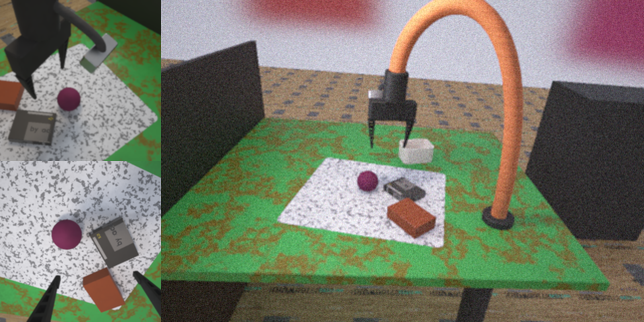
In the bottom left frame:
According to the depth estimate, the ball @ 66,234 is 21.5 centimetres from the camera.
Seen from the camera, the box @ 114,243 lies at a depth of 26.3 centimetres.
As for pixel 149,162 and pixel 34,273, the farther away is pixel 34,273.
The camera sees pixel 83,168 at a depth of 23.0 centimetres.
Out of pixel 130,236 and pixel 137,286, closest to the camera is pixel 130,236.
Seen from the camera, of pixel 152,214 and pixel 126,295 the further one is pixel 126,295.
